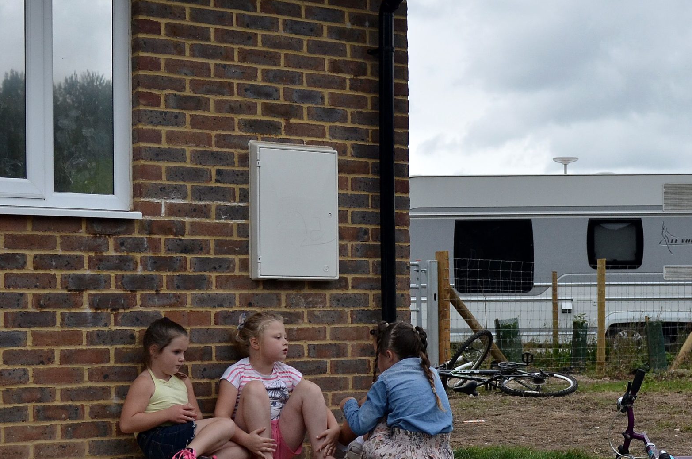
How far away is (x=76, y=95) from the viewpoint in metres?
6.44

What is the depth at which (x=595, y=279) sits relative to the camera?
15270 millimetres

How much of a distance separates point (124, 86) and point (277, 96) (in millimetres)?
898

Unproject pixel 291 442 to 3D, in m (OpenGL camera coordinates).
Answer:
(-0.31, -1.23, -6.42)

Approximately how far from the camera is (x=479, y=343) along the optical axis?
476 inches

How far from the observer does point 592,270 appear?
1536 centimetres

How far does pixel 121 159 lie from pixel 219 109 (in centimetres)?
64

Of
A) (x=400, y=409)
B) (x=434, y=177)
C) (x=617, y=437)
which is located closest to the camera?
(x=400, y=409)

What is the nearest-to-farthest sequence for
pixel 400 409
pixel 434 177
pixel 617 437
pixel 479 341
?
pixel 400 409 → pixel 617 437 → pixel 479 341 → pixel 434 177

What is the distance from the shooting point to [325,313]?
6858 millimetres

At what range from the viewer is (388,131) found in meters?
6.97

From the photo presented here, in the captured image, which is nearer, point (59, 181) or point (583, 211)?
point (59, 181)

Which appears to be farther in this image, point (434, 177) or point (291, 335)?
point (434, 177)

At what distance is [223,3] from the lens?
6670 millimetres

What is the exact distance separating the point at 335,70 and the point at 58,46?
1656 mm

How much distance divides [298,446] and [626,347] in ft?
26.9

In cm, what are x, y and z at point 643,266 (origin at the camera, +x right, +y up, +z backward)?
(421, -52, -1547)

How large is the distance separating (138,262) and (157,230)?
0.21 metres

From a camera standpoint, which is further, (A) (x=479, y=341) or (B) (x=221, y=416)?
(A) (x=479, y=341)

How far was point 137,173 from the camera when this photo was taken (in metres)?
6.40

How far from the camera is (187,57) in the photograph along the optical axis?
655cm

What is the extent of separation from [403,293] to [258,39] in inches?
72.6

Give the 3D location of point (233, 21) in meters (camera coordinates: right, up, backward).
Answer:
(-0.67, 1.23, -6.69)
